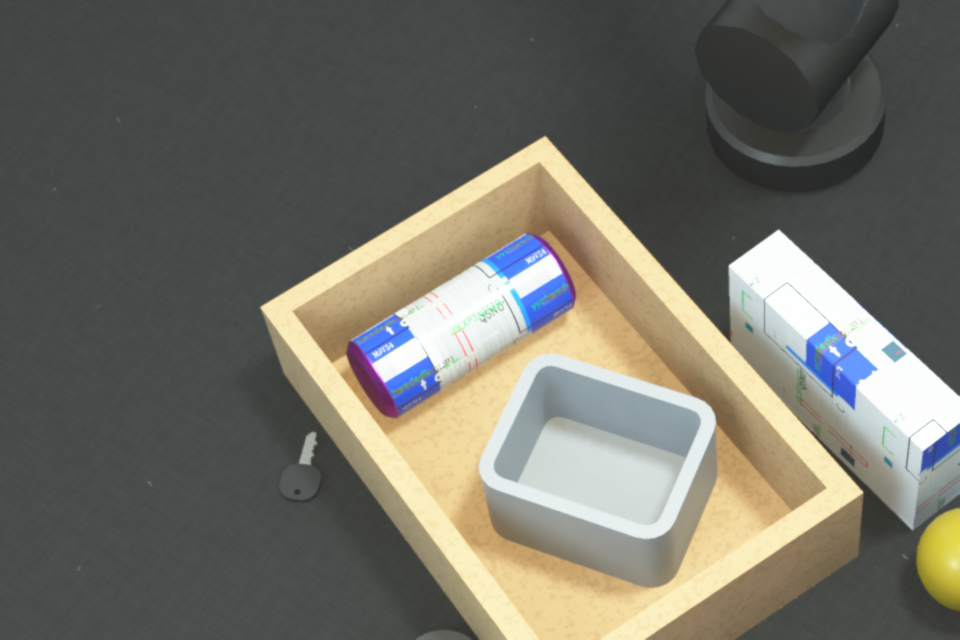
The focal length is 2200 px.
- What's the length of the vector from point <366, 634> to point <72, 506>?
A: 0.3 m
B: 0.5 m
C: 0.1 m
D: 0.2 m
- D
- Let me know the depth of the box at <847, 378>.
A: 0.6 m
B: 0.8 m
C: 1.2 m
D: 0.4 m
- C
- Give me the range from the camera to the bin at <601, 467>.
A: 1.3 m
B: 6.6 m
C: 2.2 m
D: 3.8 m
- A
